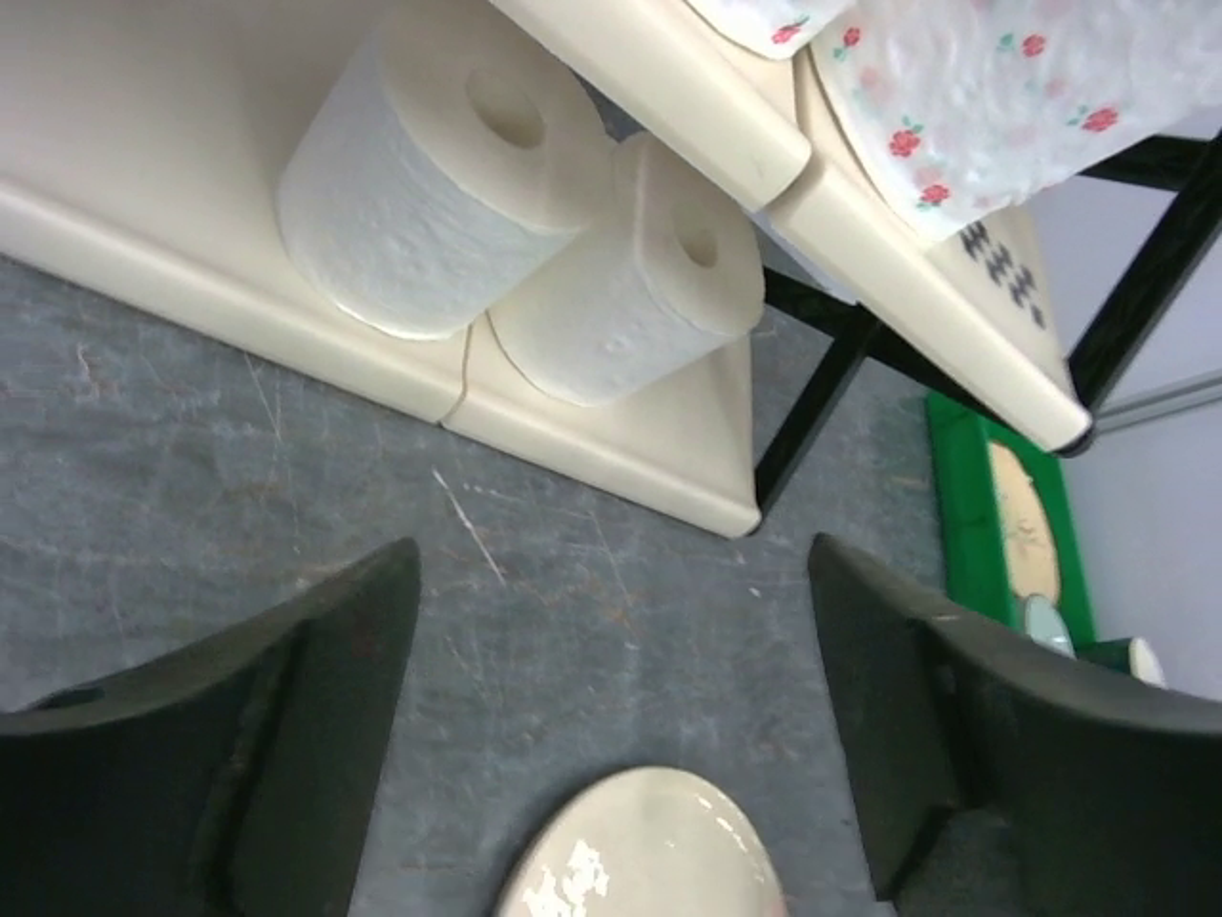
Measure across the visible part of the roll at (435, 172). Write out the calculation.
Physical size ≈ 10.2 cm
Endpoints: (334, 86), (542, 263)
Size in pixels = √((542 − 334)² + (263 − 86)²) = 273 px
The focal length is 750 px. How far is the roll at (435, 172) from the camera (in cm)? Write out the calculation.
Depth = focal length × physical size / size in pixels = 750 × 10.2 / 273 = 28.0 cm
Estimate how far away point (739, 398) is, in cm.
53.4
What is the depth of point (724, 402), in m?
0.519
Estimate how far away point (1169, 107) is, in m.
0.212
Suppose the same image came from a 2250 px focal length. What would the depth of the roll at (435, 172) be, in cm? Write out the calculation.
Depth = focal length × physical size / size in pixels = 2250 × 10.2 / 273 = 84.1 cm
